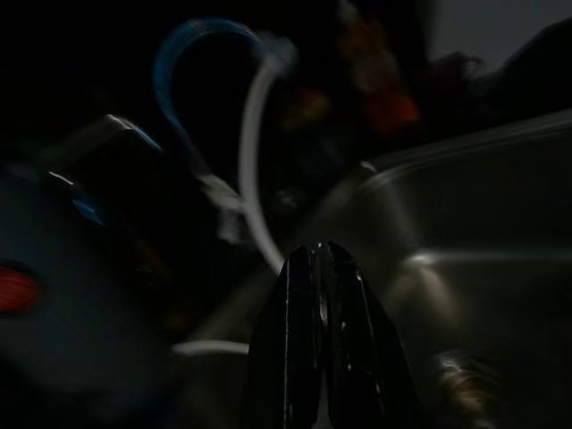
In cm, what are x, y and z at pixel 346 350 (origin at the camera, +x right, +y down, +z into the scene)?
(1.0, 2.7, 6.9)

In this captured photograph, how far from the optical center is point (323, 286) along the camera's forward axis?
0.274ft

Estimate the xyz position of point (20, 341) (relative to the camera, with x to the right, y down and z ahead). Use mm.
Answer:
(-226, 111, 297)

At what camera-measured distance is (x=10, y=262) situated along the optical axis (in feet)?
0.947

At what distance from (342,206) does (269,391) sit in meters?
0.544

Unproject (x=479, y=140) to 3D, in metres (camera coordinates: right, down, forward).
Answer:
(0.278, -0.100, 0.537)

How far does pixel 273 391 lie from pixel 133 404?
0.355m

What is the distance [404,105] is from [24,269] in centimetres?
62.2

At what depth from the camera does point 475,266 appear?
0.598 m

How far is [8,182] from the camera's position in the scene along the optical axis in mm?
299

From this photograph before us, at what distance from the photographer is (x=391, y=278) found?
0.640 meters

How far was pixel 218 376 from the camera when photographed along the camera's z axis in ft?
1.334

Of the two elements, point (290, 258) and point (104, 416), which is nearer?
point (290, 258)

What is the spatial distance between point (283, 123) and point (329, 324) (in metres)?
0.610

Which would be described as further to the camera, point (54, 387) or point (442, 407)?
point (442, 407)

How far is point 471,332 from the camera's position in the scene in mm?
522

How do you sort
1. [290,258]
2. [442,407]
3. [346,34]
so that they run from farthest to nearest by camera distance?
[346,34] → [442,407] → [290,258]

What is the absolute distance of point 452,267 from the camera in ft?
2.029

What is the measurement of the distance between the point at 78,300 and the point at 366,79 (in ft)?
1.884

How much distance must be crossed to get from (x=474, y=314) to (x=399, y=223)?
183 mm

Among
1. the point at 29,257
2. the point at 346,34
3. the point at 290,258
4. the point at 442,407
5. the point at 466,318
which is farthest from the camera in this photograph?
the point at 346,34

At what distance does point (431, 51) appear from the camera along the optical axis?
765 millimetres

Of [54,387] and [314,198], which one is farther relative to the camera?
[314,198]
